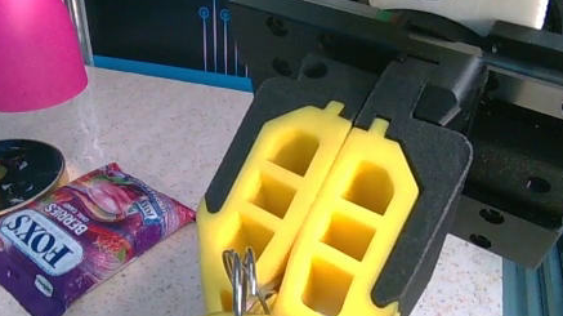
Query: What's the depth of the glossy purple snack packet in this frame (cm)? Digits only.
Result: 40.6
Query: How long is the glossy purple snack packet, measured along its longest visible side (cm)? Digits only.
Result: 14.9
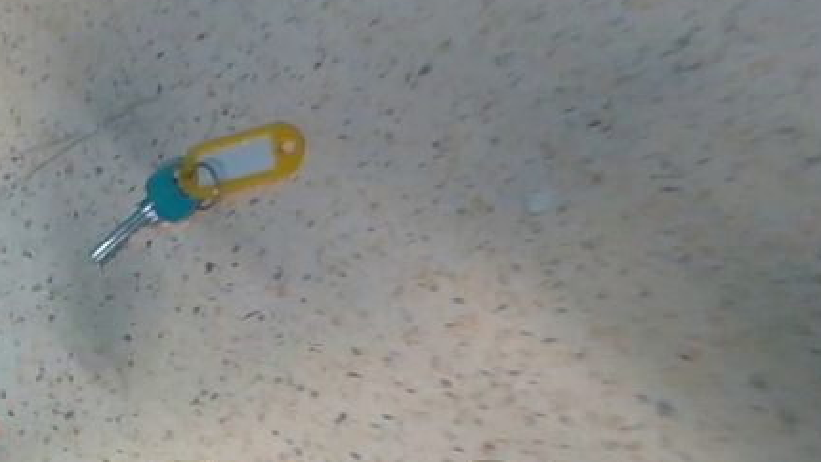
Query: What's the depth of the yellow key in this frame (cm)? Digits only.
Result: 27.7
Query: How long is the yellow key, measured along its longest visible side (cm)? Digits only.
Result: 5.0
